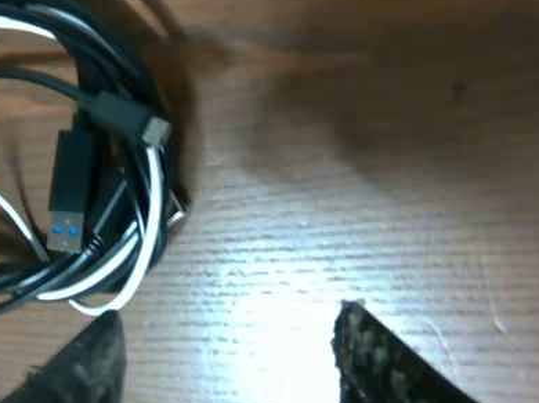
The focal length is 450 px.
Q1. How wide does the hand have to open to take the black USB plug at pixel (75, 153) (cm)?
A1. around 1.3 cm

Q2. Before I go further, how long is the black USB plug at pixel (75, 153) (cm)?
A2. around 4.4 cm

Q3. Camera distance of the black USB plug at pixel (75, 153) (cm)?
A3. around 14.3 cm

